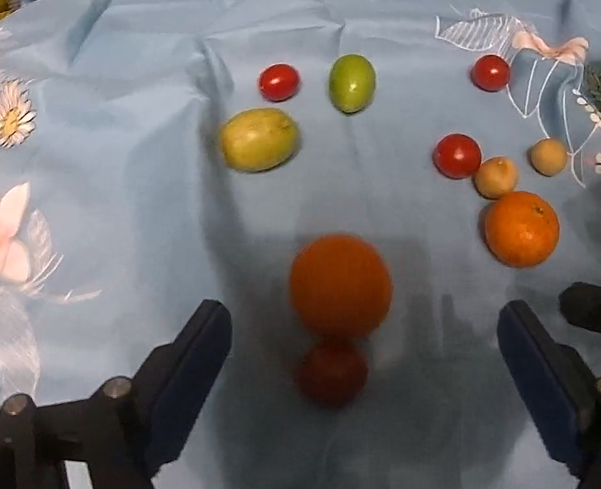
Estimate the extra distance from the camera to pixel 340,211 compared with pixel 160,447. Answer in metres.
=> 0.137
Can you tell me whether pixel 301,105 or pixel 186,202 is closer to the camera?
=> pixel 186,202
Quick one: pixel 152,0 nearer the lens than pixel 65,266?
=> no
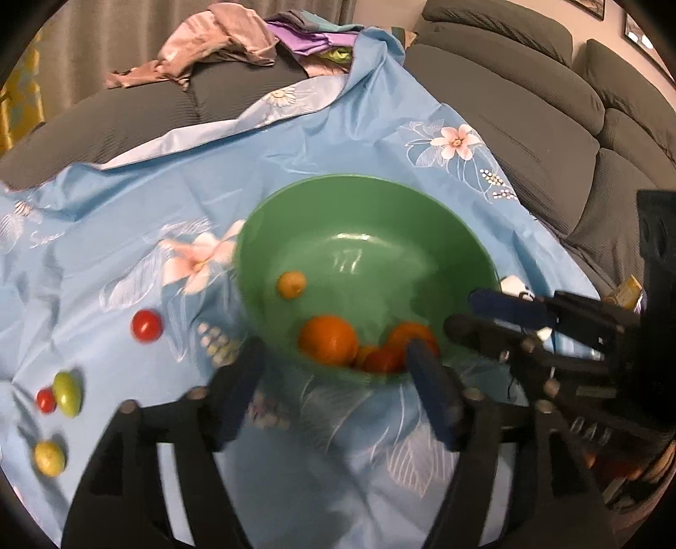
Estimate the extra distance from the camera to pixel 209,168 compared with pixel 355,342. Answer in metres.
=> 0.184
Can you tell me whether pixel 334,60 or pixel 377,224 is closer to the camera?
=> pixel 377,224
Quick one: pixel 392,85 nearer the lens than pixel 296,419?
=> no
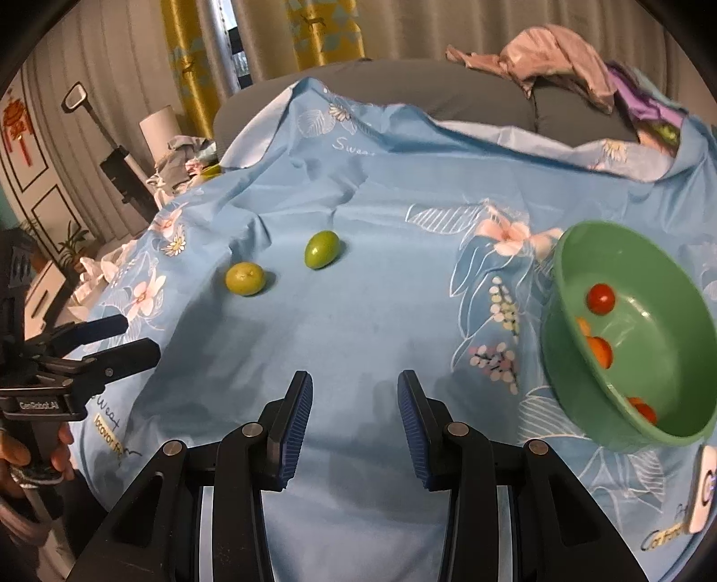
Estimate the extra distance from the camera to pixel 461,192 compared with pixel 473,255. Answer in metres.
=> 0.110
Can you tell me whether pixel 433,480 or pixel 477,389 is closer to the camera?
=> pixel 433,480
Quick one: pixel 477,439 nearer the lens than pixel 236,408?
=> yes
